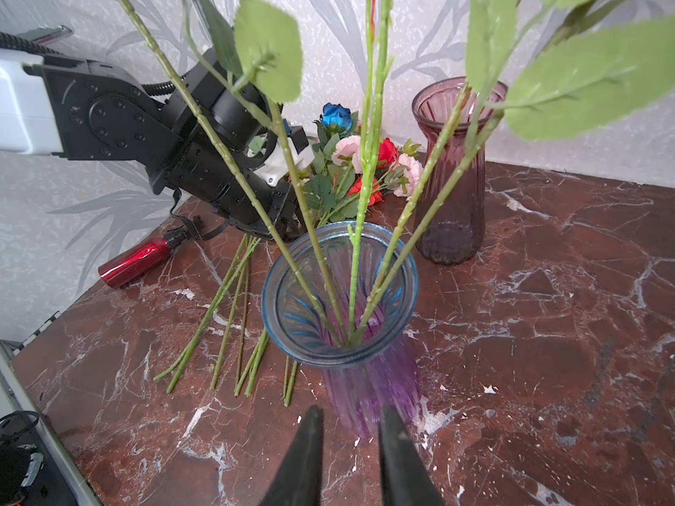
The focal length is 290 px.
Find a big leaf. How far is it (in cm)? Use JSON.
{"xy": [609, 71], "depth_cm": 8.9}
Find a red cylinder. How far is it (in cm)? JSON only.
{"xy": [143, 257], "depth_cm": 53.8}
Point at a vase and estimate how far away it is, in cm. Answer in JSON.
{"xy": [449, 243], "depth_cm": 39.9}
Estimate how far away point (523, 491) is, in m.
0.27
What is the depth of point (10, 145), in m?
0.20
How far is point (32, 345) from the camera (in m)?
0.51
